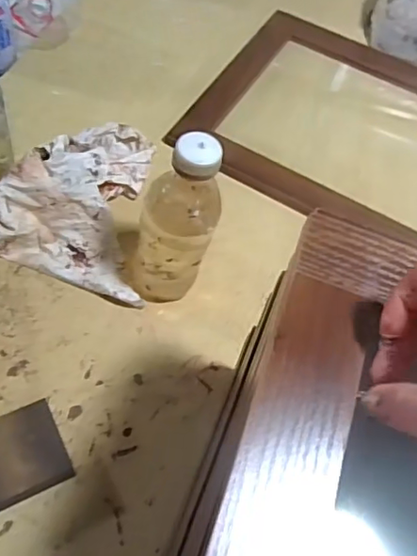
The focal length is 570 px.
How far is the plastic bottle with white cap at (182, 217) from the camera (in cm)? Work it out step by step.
Opposite edges: (209, 133), (146, 300)
Physical size: about 16.8 cm
Size in the image = sqrt((209 - 146)^2 + (300 - 133)^2) = 178 px
Distance from the camera = focal length * physical size / size in the image = 570 * 16.8 / 178 = 53.8 cm
